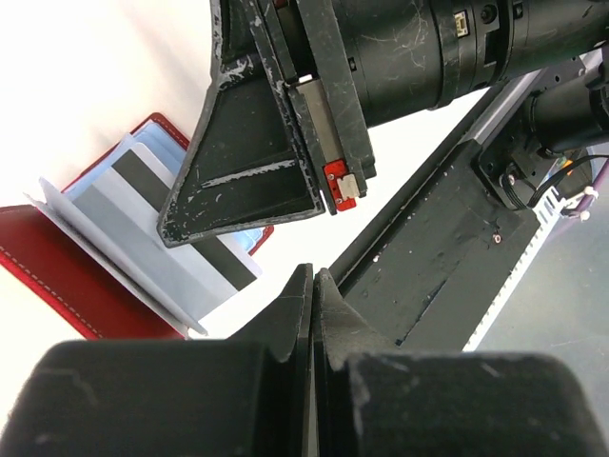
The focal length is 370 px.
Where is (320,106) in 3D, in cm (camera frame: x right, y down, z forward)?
(0.4, -4.2, 12.7)

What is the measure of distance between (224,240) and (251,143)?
2.09 inches

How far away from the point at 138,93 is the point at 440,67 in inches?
6.90

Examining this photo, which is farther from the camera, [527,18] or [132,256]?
[132,256]

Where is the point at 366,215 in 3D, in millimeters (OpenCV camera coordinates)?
(44, -10, 286)

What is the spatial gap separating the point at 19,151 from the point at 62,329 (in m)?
0.098

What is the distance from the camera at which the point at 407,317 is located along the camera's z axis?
29.2 cm

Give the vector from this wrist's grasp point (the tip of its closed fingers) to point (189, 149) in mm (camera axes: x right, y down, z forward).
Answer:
(-51, -52, 5)

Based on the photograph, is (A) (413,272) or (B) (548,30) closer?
(B) (548,30)

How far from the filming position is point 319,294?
0.362ft

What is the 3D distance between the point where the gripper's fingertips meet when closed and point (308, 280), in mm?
24

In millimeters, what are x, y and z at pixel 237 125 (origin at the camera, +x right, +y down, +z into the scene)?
(-29, -42, 150)

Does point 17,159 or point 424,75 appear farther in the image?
point 17,159

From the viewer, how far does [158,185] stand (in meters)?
0.171

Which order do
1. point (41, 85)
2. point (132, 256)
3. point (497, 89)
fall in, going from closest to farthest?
point (132, 256) → point (41, 85) → point (497, 89)

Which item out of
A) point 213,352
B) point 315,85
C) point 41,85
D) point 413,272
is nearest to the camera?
point 213,352

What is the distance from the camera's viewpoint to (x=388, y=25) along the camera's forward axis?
0.126m

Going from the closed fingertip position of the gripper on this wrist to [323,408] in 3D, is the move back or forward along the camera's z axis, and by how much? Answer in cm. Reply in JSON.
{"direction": "back", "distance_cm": 9.3}

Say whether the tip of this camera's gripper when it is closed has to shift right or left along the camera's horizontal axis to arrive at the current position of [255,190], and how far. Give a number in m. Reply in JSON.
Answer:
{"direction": "left", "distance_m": 0.024}

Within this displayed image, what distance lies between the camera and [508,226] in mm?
342

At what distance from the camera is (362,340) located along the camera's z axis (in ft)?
0.257

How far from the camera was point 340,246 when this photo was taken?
0.900ft

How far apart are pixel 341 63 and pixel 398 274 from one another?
0.666 feet

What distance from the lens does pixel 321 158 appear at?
0.444 feet

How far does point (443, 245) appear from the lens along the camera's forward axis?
31.0 cm

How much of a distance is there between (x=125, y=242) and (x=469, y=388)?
0.576ft

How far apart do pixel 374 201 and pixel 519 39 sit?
6.62 inches
